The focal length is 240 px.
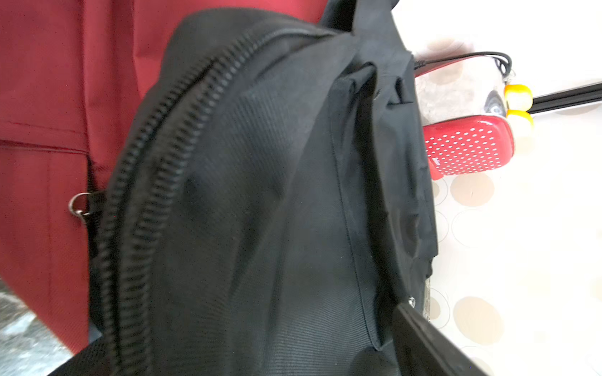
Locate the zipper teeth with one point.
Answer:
(168,174)

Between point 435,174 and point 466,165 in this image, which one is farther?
point 435,174

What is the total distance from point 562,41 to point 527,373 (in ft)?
2.265

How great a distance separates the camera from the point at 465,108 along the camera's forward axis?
502 millimetres

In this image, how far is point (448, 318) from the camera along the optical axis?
711 mm

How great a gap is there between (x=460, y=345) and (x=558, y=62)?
2.260 ft

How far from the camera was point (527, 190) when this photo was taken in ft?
2.223

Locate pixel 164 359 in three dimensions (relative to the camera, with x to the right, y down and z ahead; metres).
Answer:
(-0.041, 0.048, 0.070)

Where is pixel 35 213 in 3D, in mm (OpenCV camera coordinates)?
(-135, 12, 113)

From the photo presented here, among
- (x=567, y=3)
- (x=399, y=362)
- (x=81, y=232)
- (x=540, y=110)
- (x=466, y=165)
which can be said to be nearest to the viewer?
(x=399, y=362)

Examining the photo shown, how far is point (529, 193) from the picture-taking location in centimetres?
67.4

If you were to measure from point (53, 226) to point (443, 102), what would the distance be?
2.083ft

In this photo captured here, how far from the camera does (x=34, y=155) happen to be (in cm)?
11.3

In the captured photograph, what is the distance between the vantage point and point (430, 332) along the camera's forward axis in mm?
79

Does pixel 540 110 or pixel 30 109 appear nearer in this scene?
pixel 30 109

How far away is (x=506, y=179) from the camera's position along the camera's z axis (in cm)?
71.2

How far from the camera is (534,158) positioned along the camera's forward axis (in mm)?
686
